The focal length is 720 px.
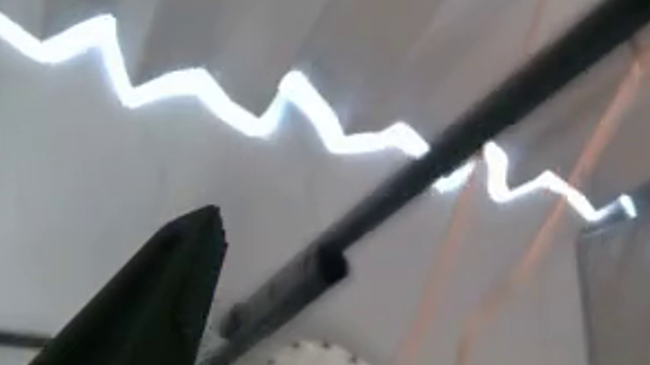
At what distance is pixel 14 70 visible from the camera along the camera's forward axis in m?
1.19

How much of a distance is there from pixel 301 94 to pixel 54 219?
0.46m

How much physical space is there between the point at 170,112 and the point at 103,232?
0.24m

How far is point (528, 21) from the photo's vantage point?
3.397 ft

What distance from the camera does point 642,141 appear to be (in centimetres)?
127.1

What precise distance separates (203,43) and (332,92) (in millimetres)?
229

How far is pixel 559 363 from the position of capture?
4.461 feet

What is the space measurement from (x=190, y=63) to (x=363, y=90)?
29.2 centimetres

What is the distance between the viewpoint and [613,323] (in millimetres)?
1363

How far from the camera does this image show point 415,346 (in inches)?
50.07

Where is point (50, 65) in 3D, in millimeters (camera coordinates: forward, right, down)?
(1213, -425, -181)

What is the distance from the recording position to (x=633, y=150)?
4.245 feet

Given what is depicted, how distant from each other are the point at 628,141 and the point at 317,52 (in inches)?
23.57

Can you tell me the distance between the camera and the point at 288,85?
1303 millimetres

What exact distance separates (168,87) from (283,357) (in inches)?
25.79

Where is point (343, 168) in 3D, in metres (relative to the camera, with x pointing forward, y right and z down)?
(1.368, 0.040, -0.026)

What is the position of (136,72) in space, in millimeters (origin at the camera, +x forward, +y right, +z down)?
(1250, -302, -178)

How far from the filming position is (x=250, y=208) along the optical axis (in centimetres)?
127.6
